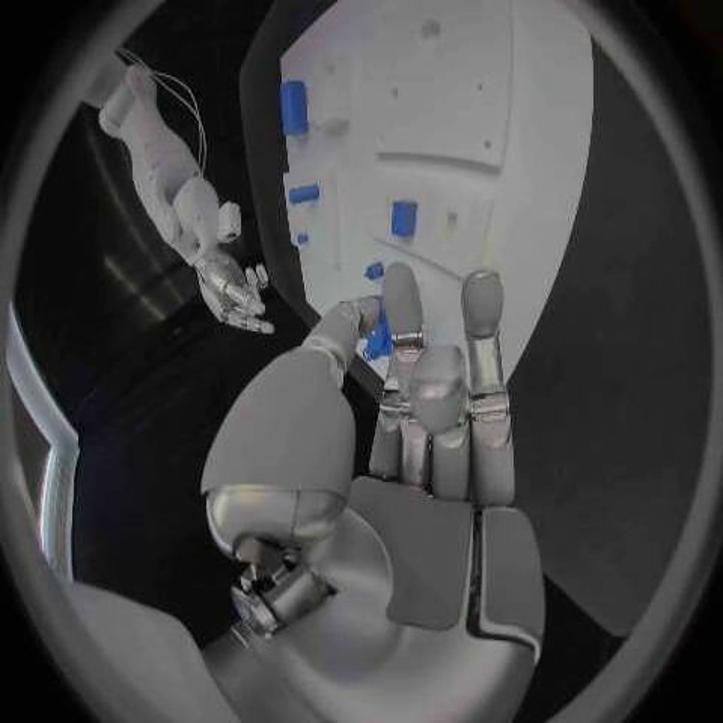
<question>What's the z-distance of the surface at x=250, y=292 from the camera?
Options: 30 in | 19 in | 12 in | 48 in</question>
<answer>12 in</answer>
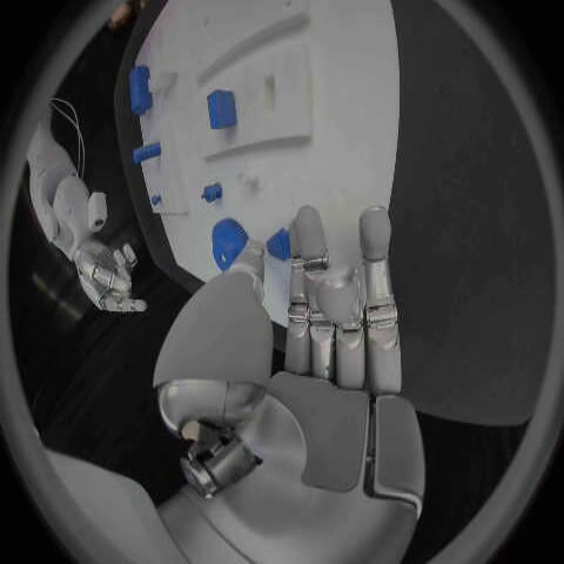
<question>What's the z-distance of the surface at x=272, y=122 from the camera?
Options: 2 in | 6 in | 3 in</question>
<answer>3 in</answer>
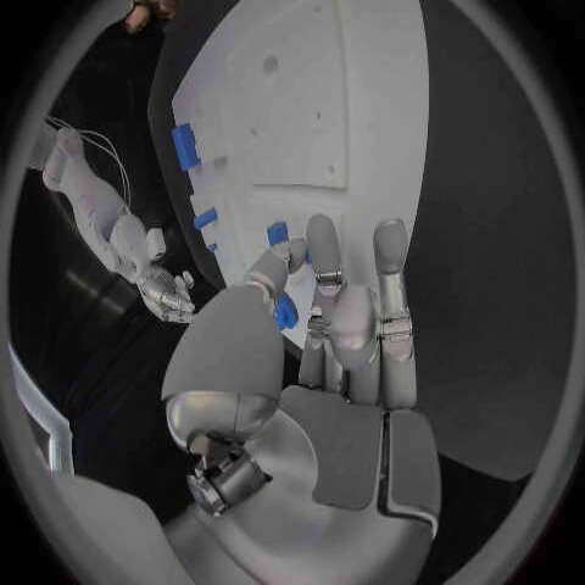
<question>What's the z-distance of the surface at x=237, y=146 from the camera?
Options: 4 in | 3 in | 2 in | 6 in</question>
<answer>6 in</answer>
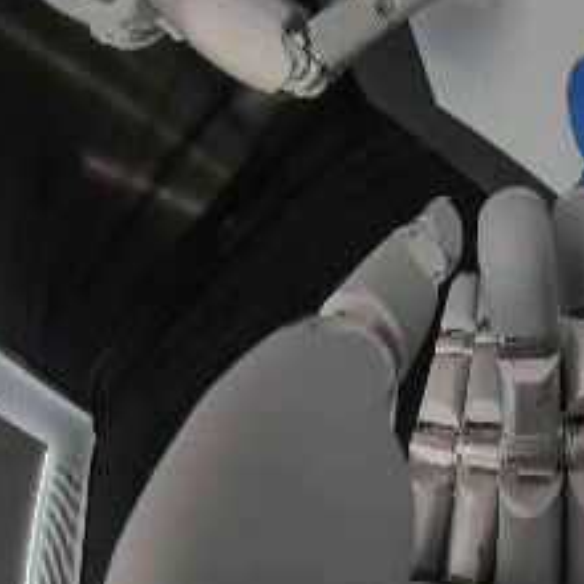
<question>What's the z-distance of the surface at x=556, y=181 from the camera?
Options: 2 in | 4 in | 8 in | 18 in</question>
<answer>8 in</answer>
